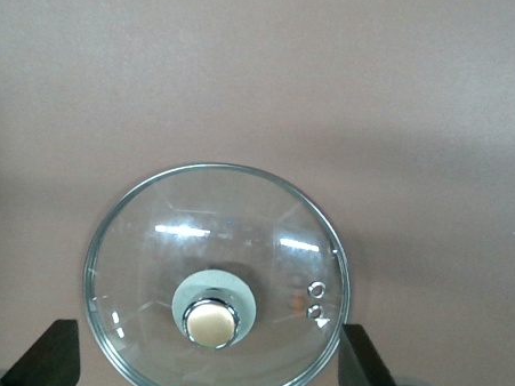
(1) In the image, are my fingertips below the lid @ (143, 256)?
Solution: Yes.
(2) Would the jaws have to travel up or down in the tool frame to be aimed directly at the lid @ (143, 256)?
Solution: Go down.
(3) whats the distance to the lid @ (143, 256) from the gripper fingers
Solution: It measures 24.6 cm.
